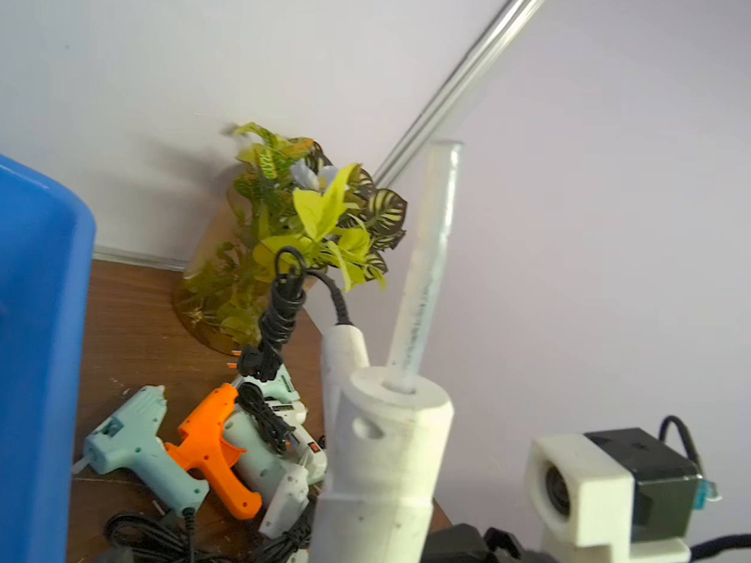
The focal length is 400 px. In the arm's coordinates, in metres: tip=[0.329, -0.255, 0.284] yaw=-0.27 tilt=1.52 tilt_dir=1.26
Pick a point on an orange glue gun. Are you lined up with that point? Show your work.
Orange glue gun: pixel (206, 454)
Spot straight below the gripper: below the picture
Gap right in the picture ≈ 0.038 m
Gap up in the picture ≈ 0.227 m
Picture right, in the arm's axes = (cos(yaw), sin(yaw)) = (cos(-0.27), sin(-0.27)) = (0.964, -0.267)
Picture up, in the arm's axes = (-sin(yaw), cos(yaw)) = (0.267, 0.964)
Move = gap right × picture right + gap up × picture up = 0.038 × (0.964, -0.267) + 0.227 × (0.267, 0.964) = (0.097, 0.209) m
New position = tip + move = (0.329, -0.255) + (0.097, 0.209) = (0.426, -0.046) m
Length of the move = √(0.097² + 0.209²) = 0.230 m
Lined up (within 0.02 m)? 0.230 ≥ 0.02, so no
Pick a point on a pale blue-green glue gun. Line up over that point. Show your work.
Pale blue-green glue gun: pixel (123, 444)
Spot straight below the gripper: below the picture
Gap right in the picture ≈ -0.035 m
Gap up in the picture ≈ 0.195 m
Picture right, in the arm's axes = (cos(yaw), sin(yaw)) = (cos(-0.27), sin(-0.27)) = (0.964, -0.267)
Picture up, in the arm's axes = (-sin(yaw), cos(yaw)) = (0.267, 0.964)
Move = gap right × picture right + gap up × picture up = -0.035 × (0.964, -0.267) + 0.195 × (0.267, 0.964) = (0.018, 0.197) m
New position = tip + move = (0.329, -0.255) + (0.018, 0.197) = (0.347, -0.058) m
Length of the move = √(0.018² + 0.197²) = 0.198 m
Already lined up (within 0.02 m)? 0.198 ≥ 0.02, so no
